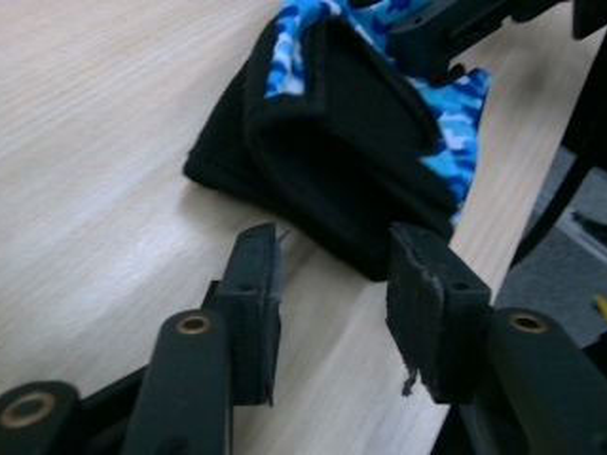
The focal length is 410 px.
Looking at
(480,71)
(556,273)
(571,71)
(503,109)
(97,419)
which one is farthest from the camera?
(556,273)

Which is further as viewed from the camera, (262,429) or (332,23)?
(332,23)

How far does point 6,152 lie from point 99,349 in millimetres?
62

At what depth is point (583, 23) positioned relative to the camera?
170 millimetres

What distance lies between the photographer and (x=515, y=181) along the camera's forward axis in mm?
174

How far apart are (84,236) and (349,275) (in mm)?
76

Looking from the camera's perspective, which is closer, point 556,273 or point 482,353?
point 482,353

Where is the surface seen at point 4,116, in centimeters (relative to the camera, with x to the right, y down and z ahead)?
(-8.6, -3.2, 11.7)

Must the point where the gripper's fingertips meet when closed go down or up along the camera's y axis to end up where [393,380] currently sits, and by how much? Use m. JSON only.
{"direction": "down", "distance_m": 0.036}

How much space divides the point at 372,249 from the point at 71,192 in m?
0.086

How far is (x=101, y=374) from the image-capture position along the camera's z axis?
95 mm

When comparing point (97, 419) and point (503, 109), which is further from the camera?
point (503, 109)

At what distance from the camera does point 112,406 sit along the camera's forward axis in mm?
66

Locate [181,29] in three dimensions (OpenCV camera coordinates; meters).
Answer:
(-0.046, -0.075, 0.155)

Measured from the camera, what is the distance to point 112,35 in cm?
14.3

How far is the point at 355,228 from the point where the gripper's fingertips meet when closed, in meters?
0.012

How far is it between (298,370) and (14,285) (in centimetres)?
7.4

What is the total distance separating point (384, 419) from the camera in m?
0.111

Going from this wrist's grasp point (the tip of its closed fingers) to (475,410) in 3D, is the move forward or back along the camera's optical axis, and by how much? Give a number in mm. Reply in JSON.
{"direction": "back", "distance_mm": 39}

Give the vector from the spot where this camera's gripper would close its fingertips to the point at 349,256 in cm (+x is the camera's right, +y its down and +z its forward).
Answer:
(0.5, 0.1, 1.2)

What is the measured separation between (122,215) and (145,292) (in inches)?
0.94

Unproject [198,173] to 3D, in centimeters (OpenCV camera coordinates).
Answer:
(-3.1, -1.6, 12.1)

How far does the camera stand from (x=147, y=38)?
5.79 inches

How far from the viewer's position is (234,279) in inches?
2.98

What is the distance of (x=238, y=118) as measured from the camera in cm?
12.4

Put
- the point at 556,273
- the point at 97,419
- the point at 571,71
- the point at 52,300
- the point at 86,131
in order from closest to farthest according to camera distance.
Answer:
1. the point at 97,419
2. the point at 52,300
3. the point at 86,131
4. the point at 571,71
5. the point at 556,273
